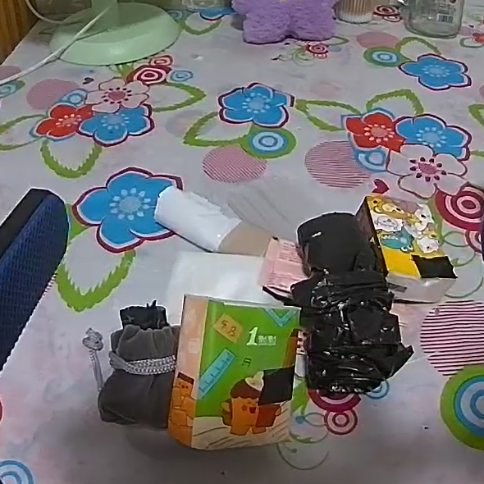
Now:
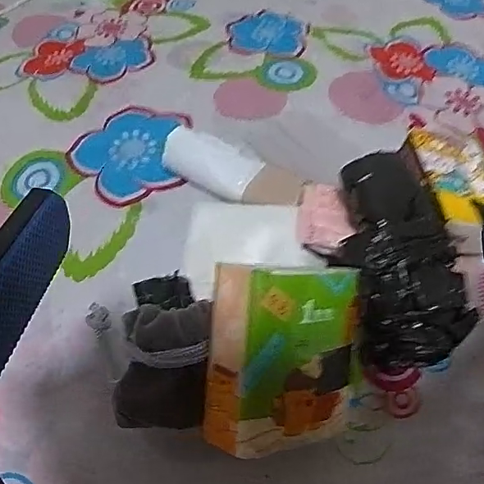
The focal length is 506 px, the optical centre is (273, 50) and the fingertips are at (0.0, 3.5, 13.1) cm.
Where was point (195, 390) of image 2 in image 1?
[164, 393]
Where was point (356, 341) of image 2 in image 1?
[298, 366]
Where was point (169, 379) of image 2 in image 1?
[144, 384]
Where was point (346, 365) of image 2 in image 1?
[288, 384]
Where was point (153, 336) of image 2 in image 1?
[133, 350]
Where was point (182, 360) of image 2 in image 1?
[155, 369]
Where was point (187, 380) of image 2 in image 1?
[158, 385]
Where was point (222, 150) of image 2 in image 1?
[206, 208]
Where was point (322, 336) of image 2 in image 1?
[265, 357]
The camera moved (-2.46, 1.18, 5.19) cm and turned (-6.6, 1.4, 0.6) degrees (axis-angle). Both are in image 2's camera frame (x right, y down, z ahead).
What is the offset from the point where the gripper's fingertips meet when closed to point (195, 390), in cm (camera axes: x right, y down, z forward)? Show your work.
Match in image 1: (164, 393)
Lens distortion: too large to triangulate
Depth by eye ≈ 14.9 cm
Right of the camera ≈ -2.8 cm
Down from the camera ≈ 12.1 cm
Offset = (right, down, depth) − fingertips = (-2.8, 12.1, 14.9) − (0.0, 3.5, 13.1) = (-2.8, 8.6, 1.8) cm
Between the fingers? no
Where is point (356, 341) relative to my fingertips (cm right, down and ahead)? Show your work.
Match in image 1: (298, 366)
Lens distortion: large, but it mostly cancels out here
With the camera's turn undone = (298, 366) rotated by (6.6, -1.4, -0.6) degrees = (287, 290)
Shift in x = 287 − 356 = -69 px
Pixels from centre = 287 − 273 = 14 px
Depth = (focal length × move right − pixels from centre × move ahead) / shift = (506 × (-2.46) − 14 × 5.19) / (-69) = (-1244.76 − 72.66) / (-69) = -1317.42 / (-69) = 19.1 cm
Right of the camera ≈ 3.6 cm
Down from the camera ≈ 12.6 cm
Offset = (right, down, depth) − fingertips = (3.6, 12.6, 19.1) − (0.0, 3.5, 13.1) = (3.6, 9.1, 6.0) cm
Between the fingers? no
